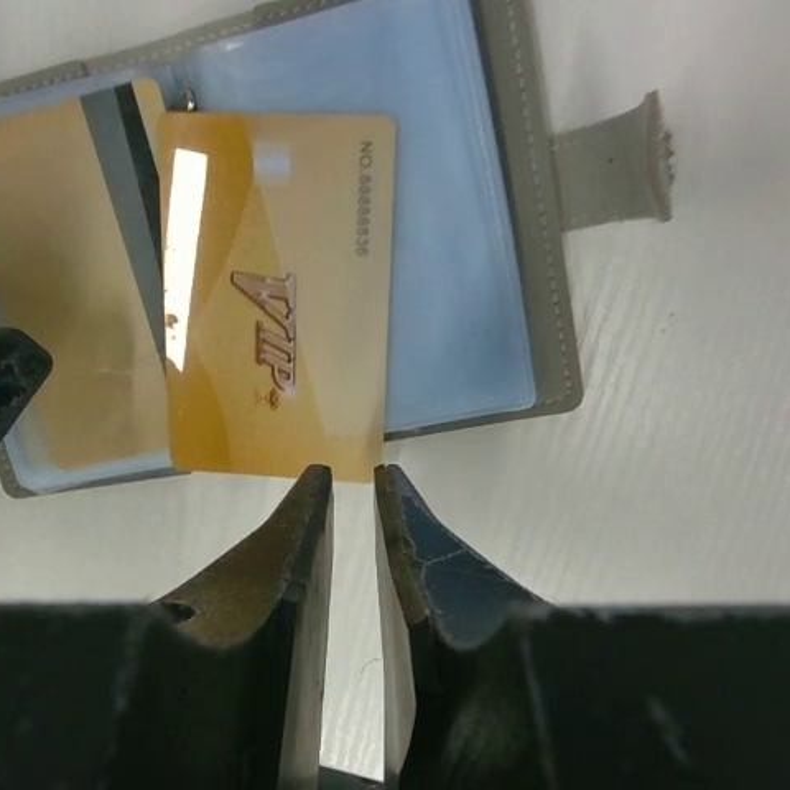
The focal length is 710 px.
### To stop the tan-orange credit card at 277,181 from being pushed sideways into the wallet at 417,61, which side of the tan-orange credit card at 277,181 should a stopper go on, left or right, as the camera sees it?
Right.

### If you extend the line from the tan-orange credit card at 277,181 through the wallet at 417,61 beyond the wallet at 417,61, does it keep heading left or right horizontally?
Right.

